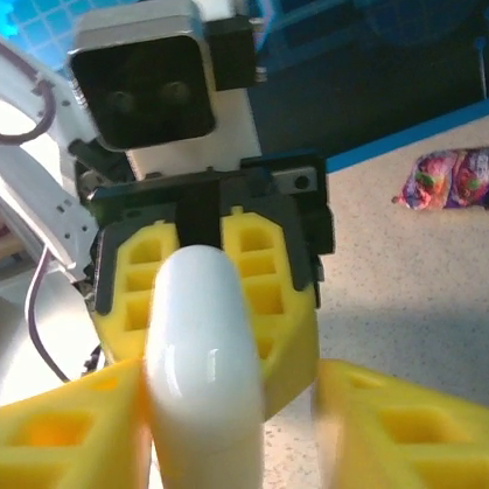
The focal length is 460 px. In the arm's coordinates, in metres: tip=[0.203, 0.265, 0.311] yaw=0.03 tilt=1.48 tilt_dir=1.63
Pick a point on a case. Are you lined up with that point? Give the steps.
Case: pixel (202, 349)
Going straight down, the gripper lands at: (233, 383)
Offset right in the image ≈ 0.000 m
Offset up in the image ≈ -0.005 m (measured parallel to the ground, though from here the point appears above the landing spot)
Image right, in the arm's axes = (cos(yaw), sin(yaw)) = (cos(0.03), sin(0.03)) = (1.000, 0.030)
Image up, in the arm's axes = (-sin(yaw), cos(yaw)) = (-0.030, 1.000)
Move = offset right × image right + offset up × image up = 0.000 × (1.000, 0.030) + (-0.005) × (-0.030, 1.000) = (0.000, -0.005) m
Goal = tip + move = (0.203, 0.265) + (0.000, -0.005) = (0.203, 0.260) m
Distance to move = √(0.000² + (-0.005)²) = 0.005 m
Lined up (within 0.02 m)? 0.005 < 0.02, so yes
